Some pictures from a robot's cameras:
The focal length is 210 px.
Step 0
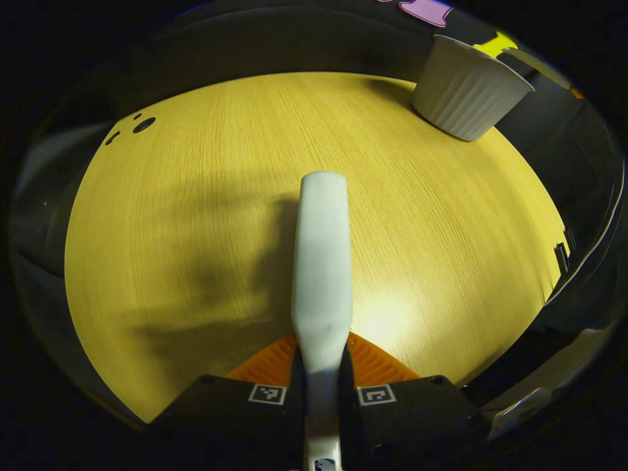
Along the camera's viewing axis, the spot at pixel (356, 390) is 0.063 m out.
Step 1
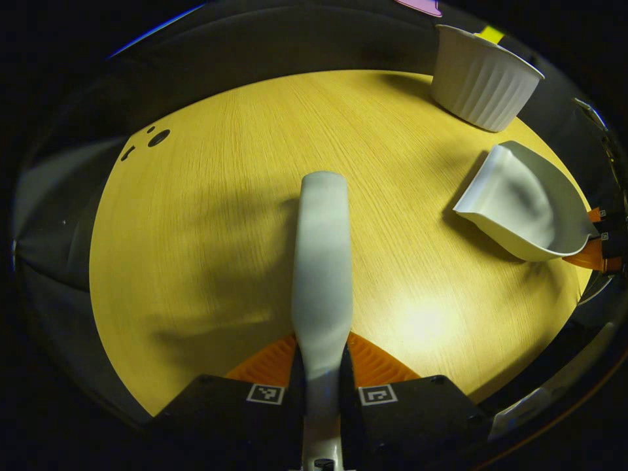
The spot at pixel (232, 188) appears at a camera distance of 0.211 m.
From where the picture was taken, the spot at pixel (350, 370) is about 0.081 m away.
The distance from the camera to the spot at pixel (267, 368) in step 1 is 0.083 m.
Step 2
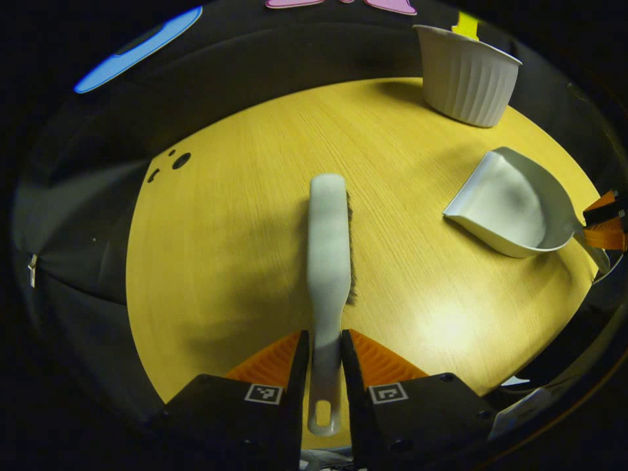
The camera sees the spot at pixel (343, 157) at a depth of 0.249 m.
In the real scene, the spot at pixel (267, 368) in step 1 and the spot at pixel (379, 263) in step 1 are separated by 0.137 m, point to point.
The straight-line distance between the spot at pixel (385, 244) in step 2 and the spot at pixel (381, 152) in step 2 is 0.143 m.
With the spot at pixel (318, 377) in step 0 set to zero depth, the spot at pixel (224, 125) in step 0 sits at 0.137 m.
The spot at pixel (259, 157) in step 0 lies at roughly 0.206 m from the camera.
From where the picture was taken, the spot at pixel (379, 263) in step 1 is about 0.181 m away.
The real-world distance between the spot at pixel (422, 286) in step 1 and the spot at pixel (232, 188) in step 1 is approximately 0.224 m.
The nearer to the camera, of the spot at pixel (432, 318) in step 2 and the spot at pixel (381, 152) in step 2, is the spot at pixel (432, 318) in step 2.
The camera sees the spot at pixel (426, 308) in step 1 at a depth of 0.165 m.
